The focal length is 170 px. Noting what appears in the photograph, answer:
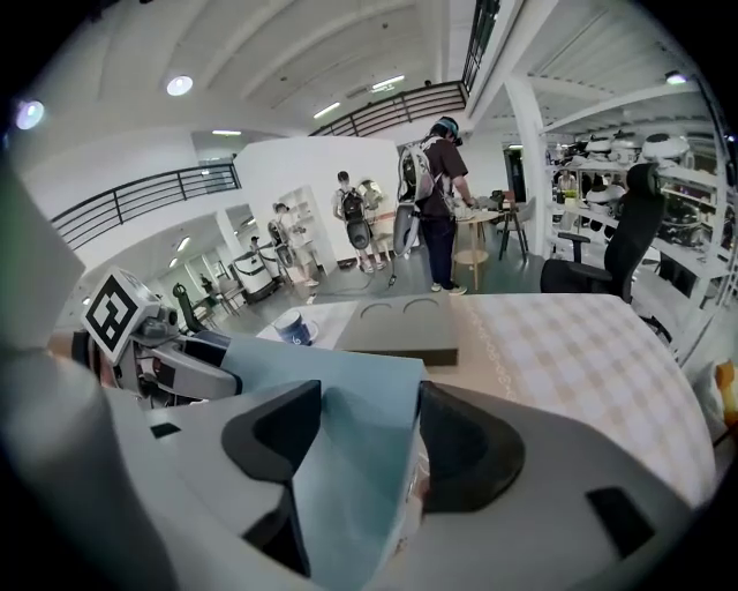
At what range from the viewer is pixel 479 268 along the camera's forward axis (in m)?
2.014

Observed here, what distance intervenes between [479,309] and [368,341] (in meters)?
0.276

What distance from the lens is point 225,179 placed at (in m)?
3.360

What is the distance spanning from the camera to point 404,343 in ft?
0.993

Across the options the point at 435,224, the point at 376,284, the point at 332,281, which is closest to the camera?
the point at 435,224

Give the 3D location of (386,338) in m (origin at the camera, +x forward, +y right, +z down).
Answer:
(0.326, 0.028, 0.080)

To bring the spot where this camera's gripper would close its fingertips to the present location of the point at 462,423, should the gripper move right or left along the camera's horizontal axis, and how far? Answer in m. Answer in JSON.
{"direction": "right", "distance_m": 0.042}

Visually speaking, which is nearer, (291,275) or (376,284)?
(376,284)

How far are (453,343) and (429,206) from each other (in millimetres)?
1332

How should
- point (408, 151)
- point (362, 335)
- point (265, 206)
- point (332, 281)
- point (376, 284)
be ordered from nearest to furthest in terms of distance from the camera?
point (362, 335) < point (408, 151) < point (376, 284) < point (332, 281) < point (265, 206)

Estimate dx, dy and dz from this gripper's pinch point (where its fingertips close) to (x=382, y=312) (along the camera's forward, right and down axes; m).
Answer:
(0.303, 0.031, -0.017)

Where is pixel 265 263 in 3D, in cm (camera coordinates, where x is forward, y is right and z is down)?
(386.5, -260.8, -81.9)

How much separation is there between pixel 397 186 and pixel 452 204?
6.433 feet

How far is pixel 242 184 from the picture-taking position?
344.7 centimetres

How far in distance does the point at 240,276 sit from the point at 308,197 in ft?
7.258

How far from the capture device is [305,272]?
3.524 meters

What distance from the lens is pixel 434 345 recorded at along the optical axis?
0.276 m

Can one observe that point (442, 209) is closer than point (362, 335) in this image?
No

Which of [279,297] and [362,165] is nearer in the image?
[362,165]

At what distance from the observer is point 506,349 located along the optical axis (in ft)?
0.884

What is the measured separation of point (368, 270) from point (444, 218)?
187.9cm

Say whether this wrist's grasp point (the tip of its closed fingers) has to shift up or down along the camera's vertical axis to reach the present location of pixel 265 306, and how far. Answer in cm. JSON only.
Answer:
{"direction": "down", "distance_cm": 13.3}

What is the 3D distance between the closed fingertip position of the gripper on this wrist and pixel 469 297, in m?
0.430

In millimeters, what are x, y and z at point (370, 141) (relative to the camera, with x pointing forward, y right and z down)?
(2436, -21, -2703)

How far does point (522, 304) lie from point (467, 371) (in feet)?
0.806

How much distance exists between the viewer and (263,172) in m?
3.149

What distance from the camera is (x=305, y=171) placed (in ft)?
9.705
